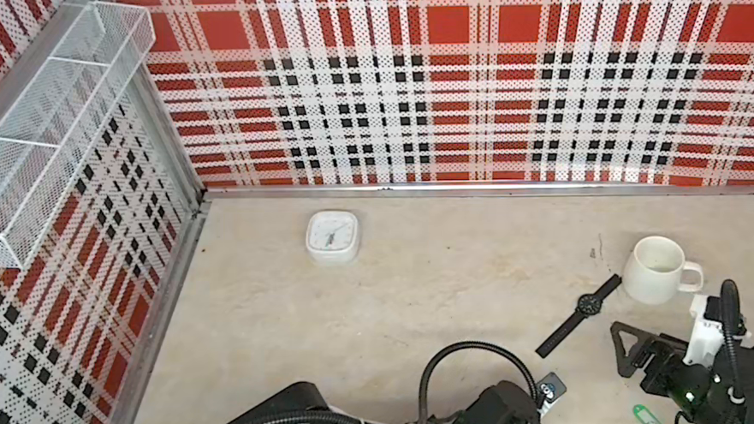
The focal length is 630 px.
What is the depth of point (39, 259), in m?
0.844
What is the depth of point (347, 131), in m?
1.198
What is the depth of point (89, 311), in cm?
95.1
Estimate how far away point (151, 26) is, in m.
0.930
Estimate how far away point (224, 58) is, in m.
1.061
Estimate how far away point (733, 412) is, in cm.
65.9
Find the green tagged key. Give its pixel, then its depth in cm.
(648, 420), 93.1 cm
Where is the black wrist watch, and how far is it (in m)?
(588, 305), 1.065 m
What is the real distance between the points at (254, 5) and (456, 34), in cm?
32.2
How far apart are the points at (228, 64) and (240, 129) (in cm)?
14.2
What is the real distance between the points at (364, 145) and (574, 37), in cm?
45.2
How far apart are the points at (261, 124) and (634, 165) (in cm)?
73.7
